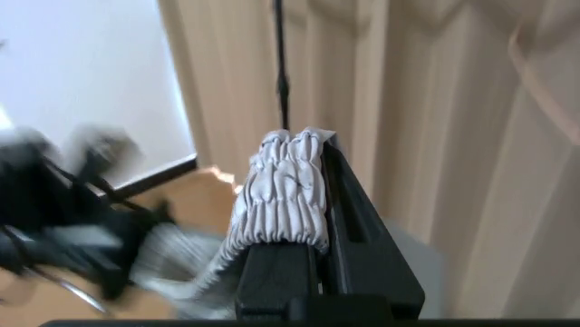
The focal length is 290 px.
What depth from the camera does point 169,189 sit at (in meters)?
1.808
